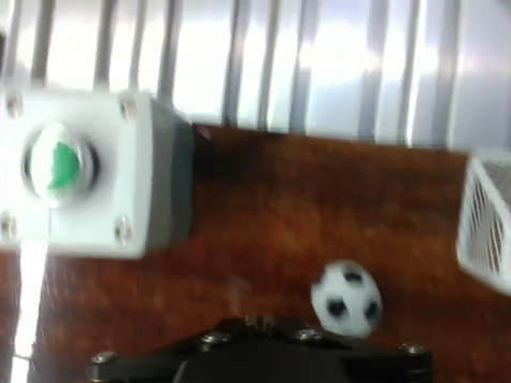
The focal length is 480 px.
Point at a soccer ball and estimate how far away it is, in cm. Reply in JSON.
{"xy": [345, 295], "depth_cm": 25.5}
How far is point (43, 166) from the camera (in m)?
0.202
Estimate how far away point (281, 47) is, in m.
0.285
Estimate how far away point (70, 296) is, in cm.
29.0
